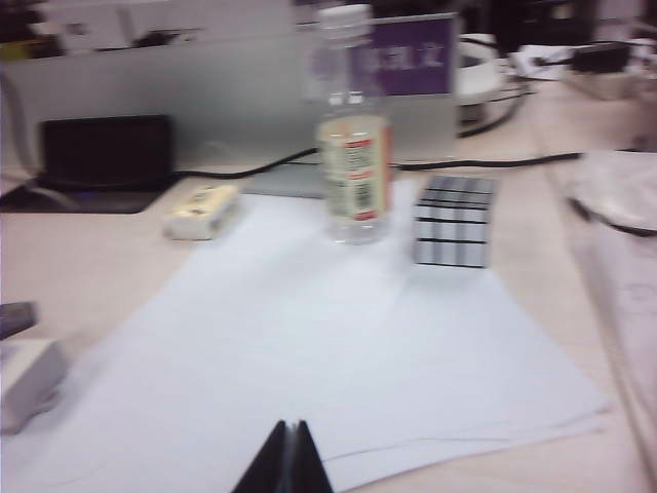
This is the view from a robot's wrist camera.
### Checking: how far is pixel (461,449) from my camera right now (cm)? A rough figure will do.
26 centimetres

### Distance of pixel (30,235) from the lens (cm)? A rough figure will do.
55 centimetres

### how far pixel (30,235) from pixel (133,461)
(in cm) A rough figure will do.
39 centimetres

